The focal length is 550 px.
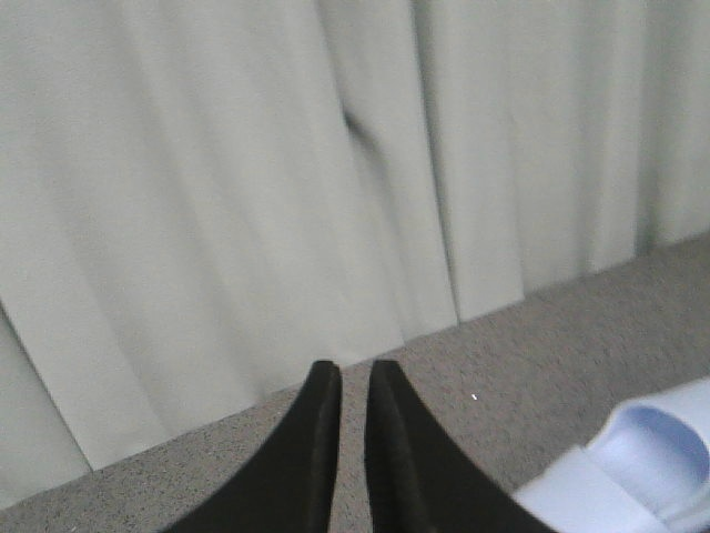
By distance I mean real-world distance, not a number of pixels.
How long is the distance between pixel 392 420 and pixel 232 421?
558 millimetres

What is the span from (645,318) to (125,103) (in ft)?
1.899

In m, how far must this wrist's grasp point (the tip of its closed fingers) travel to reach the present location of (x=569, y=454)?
0.384

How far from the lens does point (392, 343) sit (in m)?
0.647

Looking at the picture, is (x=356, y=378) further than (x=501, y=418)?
Yes

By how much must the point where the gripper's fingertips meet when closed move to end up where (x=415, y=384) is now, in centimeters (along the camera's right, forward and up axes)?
(6.6, 48.2, -12.0)

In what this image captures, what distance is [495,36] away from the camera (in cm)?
52.0

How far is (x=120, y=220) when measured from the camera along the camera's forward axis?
1.582 feet

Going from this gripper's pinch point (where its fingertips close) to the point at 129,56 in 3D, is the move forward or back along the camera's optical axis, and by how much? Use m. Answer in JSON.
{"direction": "forward", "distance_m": 0.321}

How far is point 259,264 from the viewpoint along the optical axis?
1.807 feet

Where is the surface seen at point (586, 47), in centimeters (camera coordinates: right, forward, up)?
(24.5, 58.7, 20.9)

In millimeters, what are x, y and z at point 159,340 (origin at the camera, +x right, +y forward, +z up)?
(-192, 538, -94)

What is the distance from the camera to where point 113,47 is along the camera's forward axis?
43.0 cm

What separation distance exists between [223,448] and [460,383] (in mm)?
259

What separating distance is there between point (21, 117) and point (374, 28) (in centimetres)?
29.6

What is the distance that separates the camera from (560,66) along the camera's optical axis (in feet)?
1.909

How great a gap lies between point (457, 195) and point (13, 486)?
0.537 meters

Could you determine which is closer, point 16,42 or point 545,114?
point 16,42

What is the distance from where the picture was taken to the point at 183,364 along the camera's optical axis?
560 mm

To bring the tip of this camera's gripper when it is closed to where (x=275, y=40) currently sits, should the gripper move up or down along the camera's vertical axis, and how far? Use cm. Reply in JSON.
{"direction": "up", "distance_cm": 20.6}

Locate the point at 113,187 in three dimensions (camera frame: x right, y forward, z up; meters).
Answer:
(-0.206, 0.470, 0.049)

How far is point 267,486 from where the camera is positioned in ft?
0.224

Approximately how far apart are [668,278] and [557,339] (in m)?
0.179

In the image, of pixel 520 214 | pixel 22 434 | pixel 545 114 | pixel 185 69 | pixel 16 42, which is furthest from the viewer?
pixel 520 214

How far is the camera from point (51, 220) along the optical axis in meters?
0.458

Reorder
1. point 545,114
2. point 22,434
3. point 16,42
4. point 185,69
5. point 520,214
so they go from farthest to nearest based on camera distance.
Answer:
point 520,214 → point 545,114 → point 22,434 → point 185,69 → point 16,42

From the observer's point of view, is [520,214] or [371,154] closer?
[371,154]
